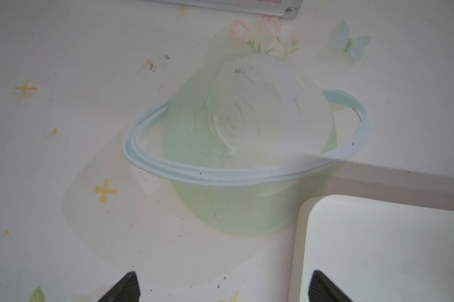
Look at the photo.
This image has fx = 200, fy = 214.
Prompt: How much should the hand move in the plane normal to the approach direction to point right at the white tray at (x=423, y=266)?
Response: Right by 22.3cm, down by 10.5cm.

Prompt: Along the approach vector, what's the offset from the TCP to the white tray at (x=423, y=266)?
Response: Roughly 9.4cm.

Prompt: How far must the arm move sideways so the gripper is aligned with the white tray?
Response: Right by 22.3cm.

